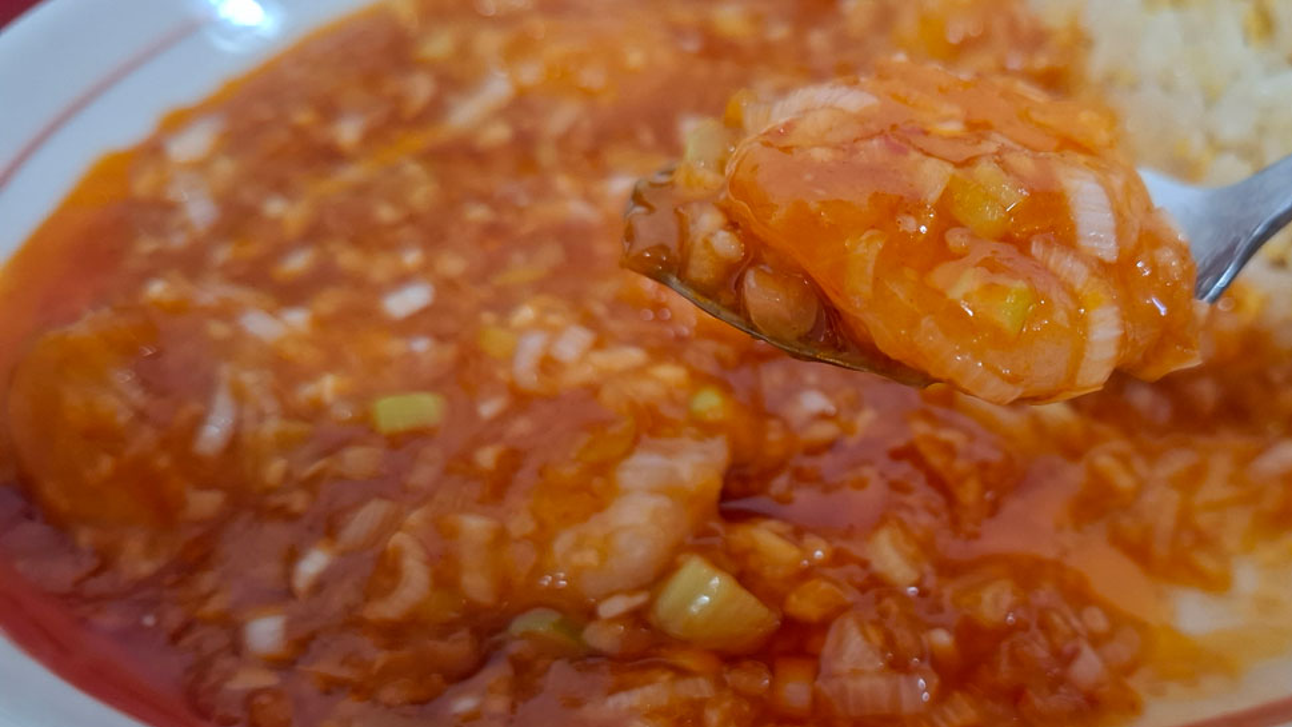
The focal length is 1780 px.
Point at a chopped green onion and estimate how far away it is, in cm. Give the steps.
Position in the image: (711, 608)
Edge pixels: (659, 588), (772, 630)
Span in pixels = sqrt((772 - 659)^2 + (630 - 588)^2) = 121 px
Real span ≈ 1.2 cm
Distance = focal length * real span / span in pixels = 1780 * 1.2 / 121 = 17.7 cm
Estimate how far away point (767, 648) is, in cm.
18.5
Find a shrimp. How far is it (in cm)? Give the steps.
Position in the image: (928, 234)
Edge pixels: (647, 183), (1190, 280)
Span in pixels = sqrt((1190 - 647)^2 + (280 - 183)^2) = 552 px
Real span ≈ 5.5 cm
Distance = focal length * real span / span in pixels = 1780 * 5.5 / 552 = 17.7 cm
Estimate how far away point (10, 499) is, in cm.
19.0
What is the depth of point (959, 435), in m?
0.203
